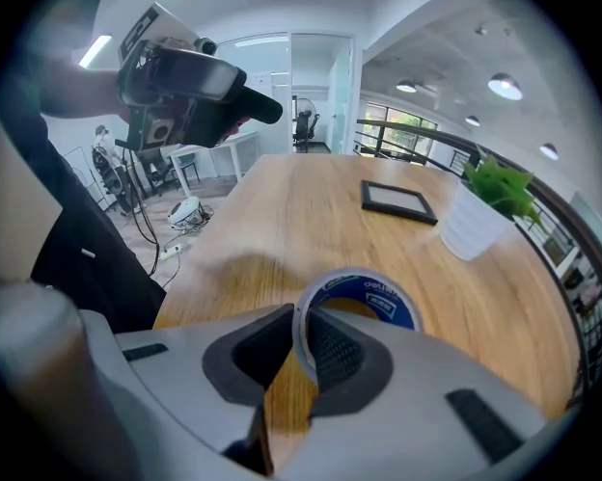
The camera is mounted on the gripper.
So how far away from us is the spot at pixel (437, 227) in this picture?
around 21.7 centimeters

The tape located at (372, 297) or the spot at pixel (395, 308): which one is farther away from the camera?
the tape located at (372, 297)

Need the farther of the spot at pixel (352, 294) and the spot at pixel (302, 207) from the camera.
the spot at pixel (302, 207)

